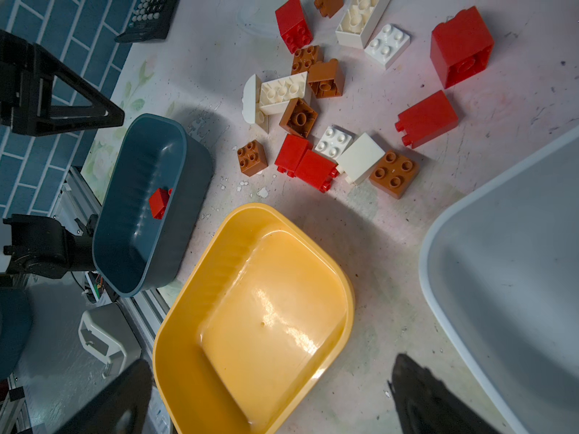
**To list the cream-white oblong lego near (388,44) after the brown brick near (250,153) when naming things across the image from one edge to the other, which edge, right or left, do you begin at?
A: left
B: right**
A

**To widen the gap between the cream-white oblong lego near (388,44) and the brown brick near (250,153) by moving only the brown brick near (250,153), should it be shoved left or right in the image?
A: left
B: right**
A

